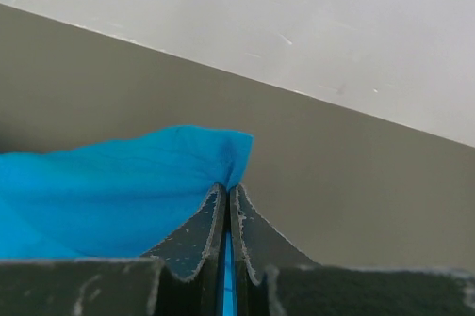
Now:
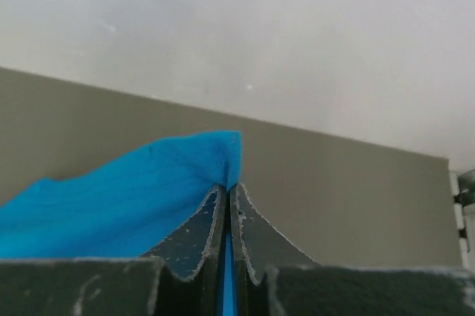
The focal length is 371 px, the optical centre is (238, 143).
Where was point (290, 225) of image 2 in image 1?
[395, 196]
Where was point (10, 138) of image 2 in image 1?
[203, 112]
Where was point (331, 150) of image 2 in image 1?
[429, 145]
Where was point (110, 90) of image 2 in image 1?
[268, 84]
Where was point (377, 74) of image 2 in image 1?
out of view
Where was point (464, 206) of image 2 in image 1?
out of view
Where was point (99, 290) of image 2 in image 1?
on the gripper
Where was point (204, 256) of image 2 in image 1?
on the gripper
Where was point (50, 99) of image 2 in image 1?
[228, 87]
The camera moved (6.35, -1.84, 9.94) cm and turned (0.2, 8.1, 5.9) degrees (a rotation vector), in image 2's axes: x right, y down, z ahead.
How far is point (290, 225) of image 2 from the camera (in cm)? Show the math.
In image 1: (395, 196)
Lens distortion: small
Without the rotation = (395, 196) rotated by (-0.2, -8.1, -5.9) degrees = (341, 182)
Parallax in x = 341 - 290 = 51 px
Pixels from centre = 341 - 238 = 103 px
Depth = (focal length * move right - pixels from centre * move ahead) / parallax = (371 * 6.35 - 103 * 9.94) / 51 = (2355.85 - 1023.82) / 51 = 1332.03 / 51 = 26.1 cm
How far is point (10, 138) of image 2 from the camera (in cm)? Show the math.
In image 1: (203, 112)
Lens distortion: small
Without the rotation = (203, 112) rotated by (-0.2, -8.1, -5.9) degrees = (146, 119)
Parallax in x = 146 - 10 = 136 px
Pixels from centre = 146 - 238 = -92 px
Depth = (focal length * move right - pixels from centre * move ahead) / parallax = (371 * 6.35 - (-92) * 9.94) / 136 = (2355.85 - (-914.48)) / 136 = 3270.33 / 136 = 24.0 cm
